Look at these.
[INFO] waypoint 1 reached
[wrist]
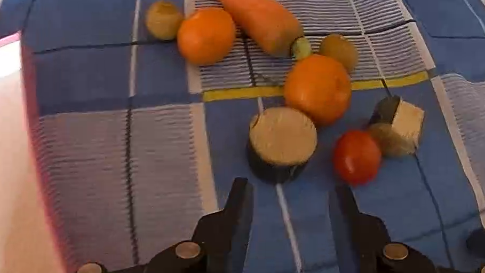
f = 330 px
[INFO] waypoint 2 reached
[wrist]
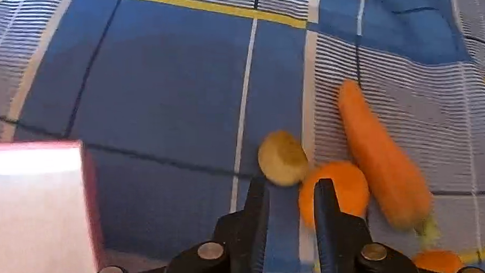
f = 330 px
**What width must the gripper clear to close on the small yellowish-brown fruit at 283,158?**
0.9 in

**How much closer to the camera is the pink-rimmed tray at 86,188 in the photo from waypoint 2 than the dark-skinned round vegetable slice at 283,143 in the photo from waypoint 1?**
1.8 in

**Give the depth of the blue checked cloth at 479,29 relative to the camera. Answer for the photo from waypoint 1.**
11.8 in

